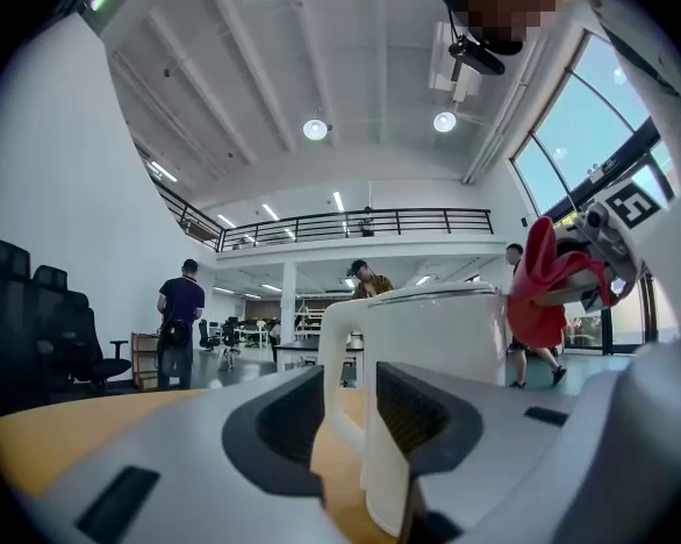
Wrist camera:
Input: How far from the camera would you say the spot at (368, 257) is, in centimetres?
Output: The depth is 388.2 centimetres.
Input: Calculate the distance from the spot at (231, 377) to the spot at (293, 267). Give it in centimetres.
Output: I get 256.7 centimetres.
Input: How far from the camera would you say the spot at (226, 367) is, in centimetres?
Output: I'd estimate 276.0 centimetres.
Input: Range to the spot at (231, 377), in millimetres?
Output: 2521 millimetres, roughly.
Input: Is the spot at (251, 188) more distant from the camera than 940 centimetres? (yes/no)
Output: No
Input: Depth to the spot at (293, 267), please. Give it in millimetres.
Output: About 4036 millimetres.
